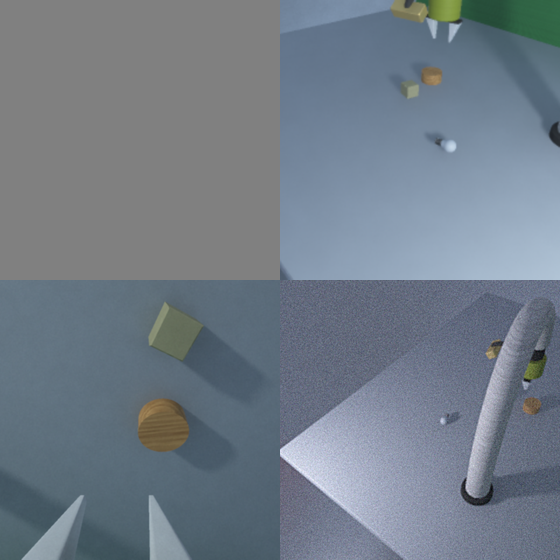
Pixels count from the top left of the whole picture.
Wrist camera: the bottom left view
is the gripper right of the cylinder seen at (163, 425)
(Y/N) N.
The gripper must shift which way to line up with the block seen at (174, 332), left or right? right
Please report the distance between the lens and the block seen at (174, 332). [mm] Leave out the unit. 165
